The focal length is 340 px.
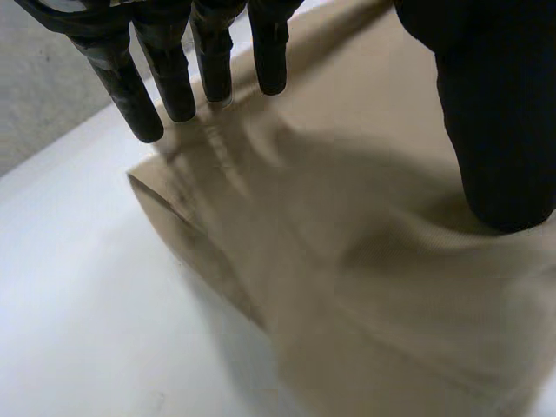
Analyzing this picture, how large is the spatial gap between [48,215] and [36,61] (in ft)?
0.930

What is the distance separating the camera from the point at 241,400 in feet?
0.702

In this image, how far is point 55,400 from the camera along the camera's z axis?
0.801 feet

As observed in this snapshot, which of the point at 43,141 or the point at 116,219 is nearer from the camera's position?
the point at 116,219

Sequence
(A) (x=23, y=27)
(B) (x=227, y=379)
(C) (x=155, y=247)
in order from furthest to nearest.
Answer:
(A) (x=23, y=27) > (C) (x=155, y=247) > (B) (x=227, y=379)

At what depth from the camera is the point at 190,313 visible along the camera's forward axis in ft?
0.868

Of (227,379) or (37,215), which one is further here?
(37,215)

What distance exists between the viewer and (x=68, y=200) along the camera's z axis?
40.2cm

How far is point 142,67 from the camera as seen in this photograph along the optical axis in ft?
1.948

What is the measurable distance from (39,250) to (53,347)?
0.127 m

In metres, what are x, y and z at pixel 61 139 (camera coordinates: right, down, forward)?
(-0.357, -0.118, 0.555)

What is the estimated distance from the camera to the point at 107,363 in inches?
10.08

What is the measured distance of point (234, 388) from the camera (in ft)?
0.722

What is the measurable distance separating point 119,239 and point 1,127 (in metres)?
0.371

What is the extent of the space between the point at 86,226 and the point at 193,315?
181mm

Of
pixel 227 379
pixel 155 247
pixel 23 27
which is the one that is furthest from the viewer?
pixel 23 27

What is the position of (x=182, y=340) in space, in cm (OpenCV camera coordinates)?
(-7.1, 9.6, 25.2)

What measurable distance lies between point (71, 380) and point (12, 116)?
0.469 metres

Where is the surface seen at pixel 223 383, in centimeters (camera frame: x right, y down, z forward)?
(-3.6, 11.4, 22.4)

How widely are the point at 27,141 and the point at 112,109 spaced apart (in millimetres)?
146

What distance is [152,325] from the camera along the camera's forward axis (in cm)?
26.6

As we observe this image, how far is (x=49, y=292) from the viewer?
1.026 feet

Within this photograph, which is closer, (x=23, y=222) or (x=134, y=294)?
(x=134, y=294)
